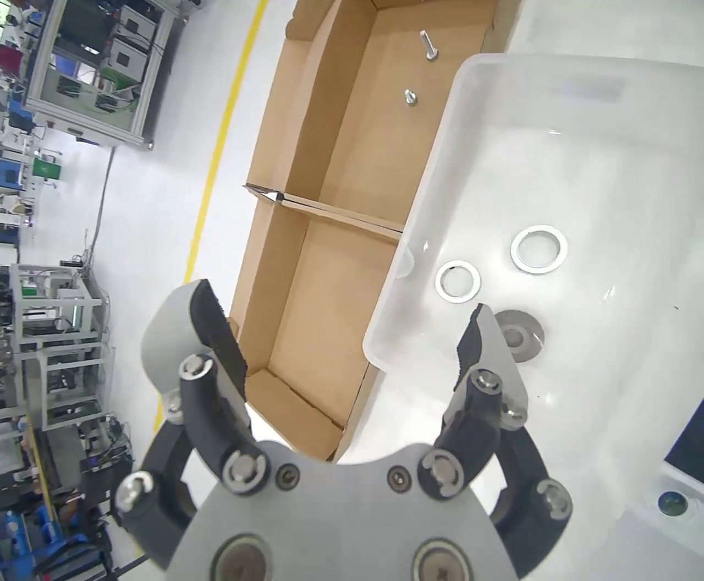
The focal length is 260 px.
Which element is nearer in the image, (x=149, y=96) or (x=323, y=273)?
(x=323, y=273)

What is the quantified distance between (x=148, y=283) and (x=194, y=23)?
2.276 m

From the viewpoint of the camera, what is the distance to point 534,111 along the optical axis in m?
0.246

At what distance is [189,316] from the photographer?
0.085 meters

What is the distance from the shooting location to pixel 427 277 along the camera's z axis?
327 mm

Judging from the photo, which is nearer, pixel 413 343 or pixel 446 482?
pixel 446 482

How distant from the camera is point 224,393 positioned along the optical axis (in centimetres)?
8.2

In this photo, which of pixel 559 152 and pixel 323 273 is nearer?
pixel 559 152

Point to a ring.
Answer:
(457, 281)

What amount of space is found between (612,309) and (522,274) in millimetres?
84

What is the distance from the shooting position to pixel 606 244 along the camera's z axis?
235 millimetres

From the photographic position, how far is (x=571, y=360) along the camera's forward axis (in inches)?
9.84

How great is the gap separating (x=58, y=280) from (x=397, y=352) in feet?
15.185

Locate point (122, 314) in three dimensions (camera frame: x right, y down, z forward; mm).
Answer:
(-2381, 229, 2742)

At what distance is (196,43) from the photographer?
1.995 meters

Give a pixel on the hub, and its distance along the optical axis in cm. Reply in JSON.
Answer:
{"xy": [517, 336], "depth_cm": 26.3}

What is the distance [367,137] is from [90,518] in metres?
4.606

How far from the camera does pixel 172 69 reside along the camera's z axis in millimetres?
2178

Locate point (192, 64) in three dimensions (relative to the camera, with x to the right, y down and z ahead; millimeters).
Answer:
(-1224, -1861, 2002)
